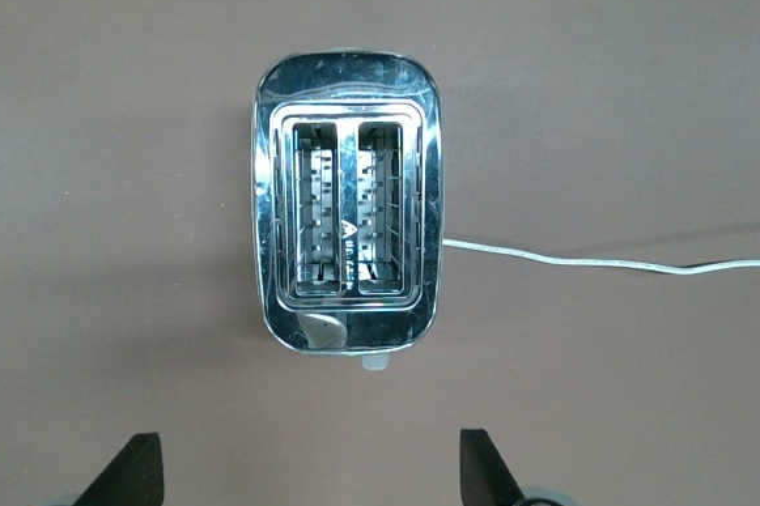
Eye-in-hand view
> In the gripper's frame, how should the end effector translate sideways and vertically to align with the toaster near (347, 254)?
0.016 meters to the right / 0.031 meters up
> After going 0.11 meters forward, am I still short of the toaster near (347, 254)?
Yep
